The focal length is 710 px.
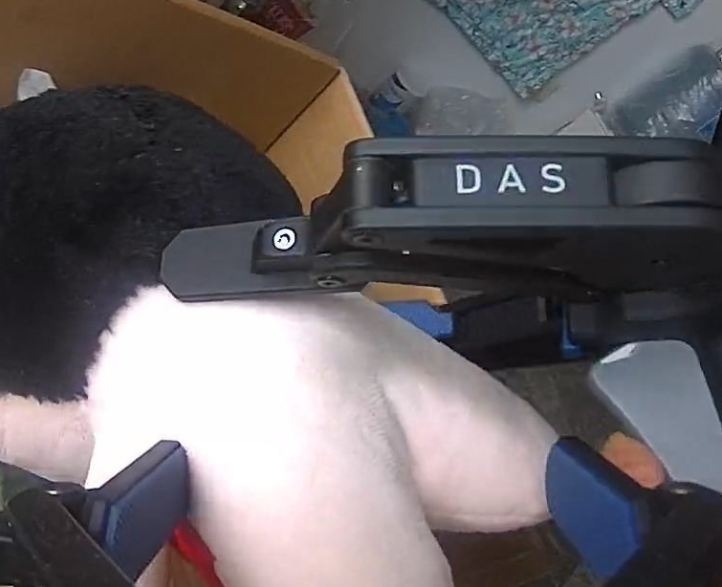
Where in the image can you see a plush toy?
(267, 378)

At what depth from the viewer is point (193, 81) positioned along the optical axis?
1.320 ft

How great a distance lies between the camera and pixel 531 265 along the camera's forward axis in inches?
5.30

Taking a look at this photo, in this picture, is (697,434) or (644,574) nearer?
(644,574)

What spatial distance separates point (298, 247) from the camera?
14.1cm

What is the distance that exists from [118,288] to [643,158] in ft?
0.38

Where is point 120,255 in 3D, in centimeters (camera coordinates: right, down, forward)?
(-5.6, -0.9, 16.1)

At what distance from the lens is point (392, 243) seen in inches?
4.97

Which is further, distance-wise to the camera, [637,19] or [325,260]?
[637,19]

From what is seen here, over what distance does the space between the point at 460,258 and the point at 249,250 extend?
0.148 ft

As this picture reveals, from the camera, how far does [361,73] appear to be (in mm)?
1847

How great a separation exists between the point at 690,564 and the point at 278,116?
41.1cm

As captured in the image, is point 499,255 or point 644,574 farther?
point 499,255

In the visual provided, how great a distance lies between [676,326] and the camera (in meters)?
0.15

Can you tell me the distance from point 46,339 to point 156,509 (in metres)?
0.06

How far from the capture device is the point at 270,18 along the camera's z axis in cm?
156.0

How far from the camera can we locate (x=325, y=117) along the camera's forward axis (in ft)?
1.35

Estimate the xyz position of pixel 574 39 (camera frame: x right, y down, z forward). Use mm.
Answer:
(591, -704, 1839)
